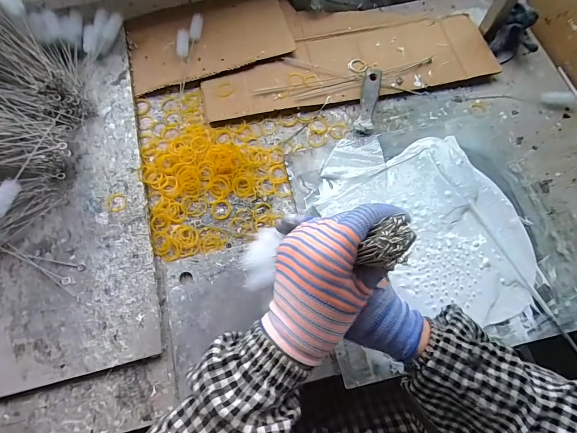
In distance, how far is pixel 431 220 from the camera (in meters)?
0.492

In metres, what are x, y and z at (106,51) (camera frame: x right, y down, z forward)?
(-0.308, -0.280, 0.583)

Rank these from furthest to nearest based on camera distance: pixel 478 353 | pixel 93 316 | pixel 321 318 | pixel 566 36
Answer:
pixel 566 36
pixel 93 316
pixel 478 353
pixel 321 318

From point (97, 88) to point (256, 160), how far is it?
0.293 metres

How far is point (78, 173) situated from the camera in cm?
51.6

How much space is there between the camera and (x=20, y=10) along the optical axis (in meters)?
0.507

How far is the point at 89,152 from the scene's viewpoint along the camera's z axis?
0.530 meters

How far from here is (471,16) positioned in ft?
2.017

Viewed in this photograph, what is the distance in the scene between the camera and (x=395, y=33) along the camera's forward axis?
23.55 inches

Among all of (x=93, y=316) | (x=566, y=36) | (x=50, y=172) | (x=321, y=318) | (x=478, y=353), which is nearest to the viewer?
(x=321, y=318)

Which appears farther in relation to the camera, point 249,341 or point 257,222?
point 257,222

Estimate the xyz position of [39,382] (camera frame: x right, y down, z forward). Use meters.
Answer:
(-0.305, 0.203, 0.421)

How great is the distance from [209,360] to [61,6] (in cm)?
61.6

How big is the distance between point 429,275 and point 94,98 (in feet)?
1.912

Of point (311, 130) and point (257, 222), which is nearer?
point (257, 222)

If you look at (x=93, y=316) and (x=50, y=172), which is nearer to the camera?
(x=93, y=316)

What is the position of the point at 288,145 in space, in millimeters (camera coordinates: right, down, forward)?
(0, -113, 547)

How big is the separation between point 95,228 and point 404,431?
1.684 ft

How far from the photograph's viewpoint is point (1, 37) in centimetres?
48.3

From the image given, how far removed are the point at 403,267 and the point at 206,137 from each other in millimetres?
355

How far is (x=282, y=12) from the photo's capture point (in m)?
0.618

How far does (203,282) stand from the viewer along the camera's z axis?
1.534 ft

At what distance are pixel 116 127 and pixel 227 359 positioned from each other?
0.436 metres
